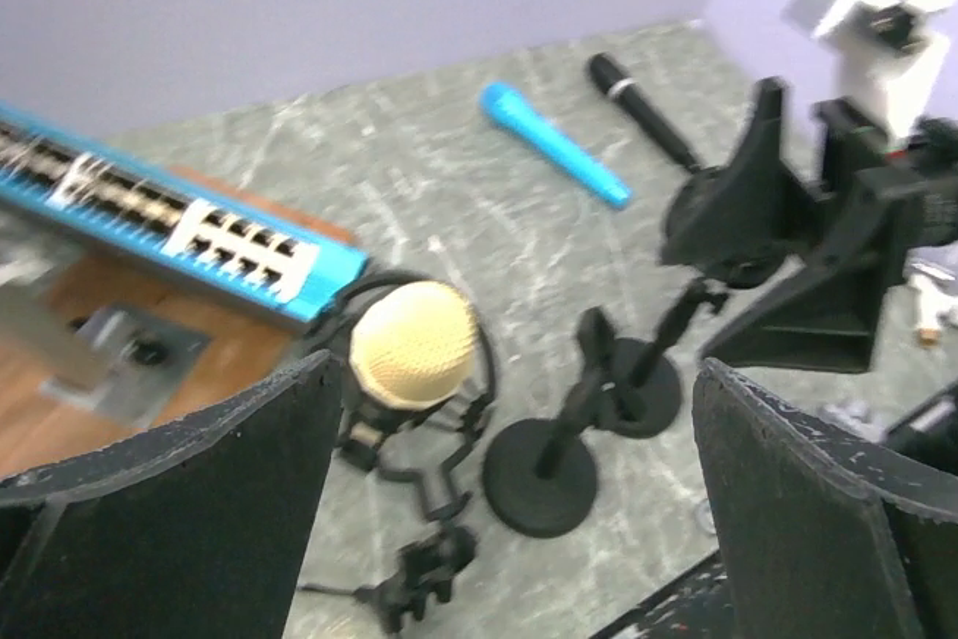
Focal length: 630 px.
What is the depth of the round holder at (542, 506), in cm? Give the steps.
Physical span ≈ 10.7 cm
Edge pixels: (489, 447), (589, 512)
Span in pixels = √((589 − 489)² + (512 − 447)²) = 119 px
Depth = focal length × physical span ÷ span in pixels = 630 × 10.7 ÷ 119 = 56.6 cm
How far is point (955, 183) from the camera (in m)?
0.29
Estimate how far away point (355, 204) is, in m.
0.72
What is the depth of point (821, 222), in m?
0.34
